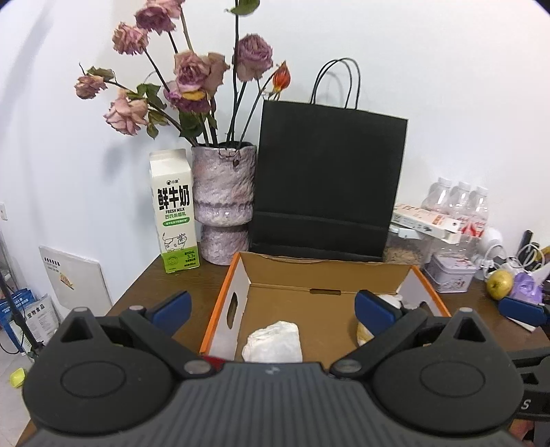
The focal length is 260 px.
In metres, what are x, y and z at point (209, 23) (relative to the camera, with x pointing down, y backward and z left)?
(-0.465, -0.430, 0.146)

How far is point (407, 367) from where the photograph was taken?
2.13 inches

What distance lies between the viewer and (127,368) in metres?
0.05

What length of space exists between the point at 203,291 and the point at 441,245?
1.743ft

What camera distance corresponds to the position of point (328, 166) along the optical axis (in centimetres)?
42.9

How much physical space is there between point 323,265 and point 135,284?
358 millimetres

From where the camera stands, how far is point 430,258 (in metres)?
0.51

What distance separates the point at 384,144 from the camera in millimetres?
393

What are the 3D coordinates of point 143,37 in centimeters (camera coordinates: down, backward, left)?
(-33.0, -30.8, 22.4)

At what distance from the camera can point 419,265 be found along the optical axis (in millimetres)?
489

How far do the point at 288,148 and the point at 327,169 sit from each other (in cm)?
7.7

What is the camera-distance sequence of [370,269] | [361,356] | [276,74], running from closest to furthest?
[361,356]
[276,74]
[370,269]

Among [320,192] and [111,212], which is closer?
[320,192]

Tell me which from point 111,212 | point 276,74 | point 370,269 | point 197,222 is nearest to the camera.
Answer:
point 276,74

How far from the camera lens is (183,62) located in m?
0.29

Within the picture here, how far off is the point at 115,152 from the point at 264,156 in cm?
44.6

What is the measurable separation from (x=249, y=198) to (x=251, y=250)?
0.331 ft

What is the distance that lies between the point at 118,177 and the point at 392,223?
0.69 metres

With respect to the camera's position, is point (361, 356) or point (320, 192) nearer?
point (361, 356)

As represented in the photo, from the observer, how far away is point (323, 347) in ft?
1.13

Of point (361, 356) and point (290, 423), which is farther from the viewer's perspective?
point (361, 356)

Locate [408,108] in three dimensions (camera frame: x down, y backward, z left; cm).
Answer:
(-26.2, -45.9, -29.3)

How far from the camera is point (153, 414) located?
39mm
